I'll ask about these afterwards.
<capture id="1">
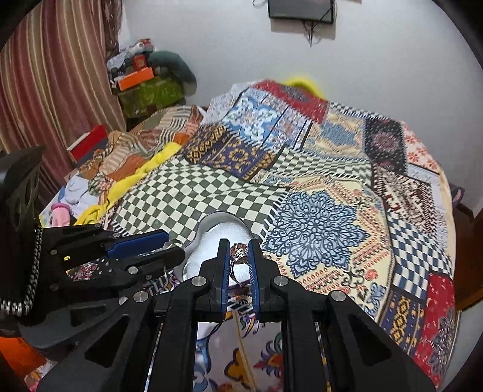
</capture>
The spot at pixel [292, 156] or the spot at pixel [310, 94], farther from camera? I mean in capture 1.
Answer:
The spot at pixel [310, 94] is more distant.
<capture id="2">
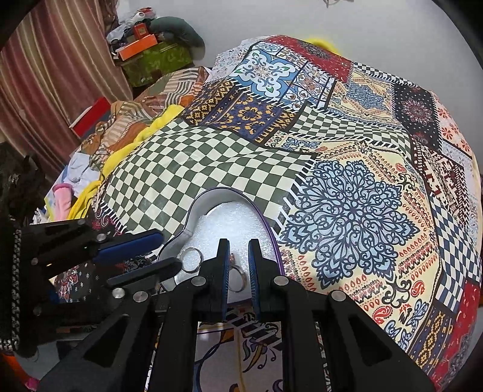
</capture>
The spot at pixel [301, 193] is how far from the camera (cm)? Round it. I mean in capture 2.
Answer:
About 17cm.
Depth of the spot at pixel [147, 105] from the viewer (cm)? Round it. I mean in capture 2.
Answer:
It's 76cm away.
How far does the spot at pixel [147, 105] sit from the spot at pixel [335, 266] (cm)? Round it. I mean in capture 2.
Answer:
My estimate is 97cm.
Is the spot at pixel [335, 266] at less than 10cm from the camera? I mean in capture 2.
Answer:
No.
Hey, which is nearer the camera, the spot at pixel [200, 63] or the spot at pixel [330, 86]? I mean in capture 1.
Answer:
The spot at pixel [330, 86], I think.
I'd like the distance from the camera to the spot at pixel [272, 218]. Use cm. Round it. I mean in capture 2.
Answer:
Looks like 17cm.
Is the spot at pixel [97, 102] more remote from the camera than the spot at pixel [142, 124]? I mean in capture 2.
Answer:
Yes.
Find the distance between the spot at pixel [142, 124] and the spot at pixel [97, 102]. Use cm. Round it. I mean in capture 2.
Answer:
Close to 55cm.
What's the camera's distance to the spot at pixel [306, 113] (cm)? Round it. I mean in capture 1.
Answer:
50cm, roughly.
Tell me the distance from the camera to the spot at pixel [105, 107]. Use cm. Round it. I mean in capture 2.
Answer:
Estimated at 80cm.
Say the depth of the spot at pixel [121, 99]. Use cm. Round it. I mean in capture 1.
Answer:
Roughly 125cm from the viewpoint.
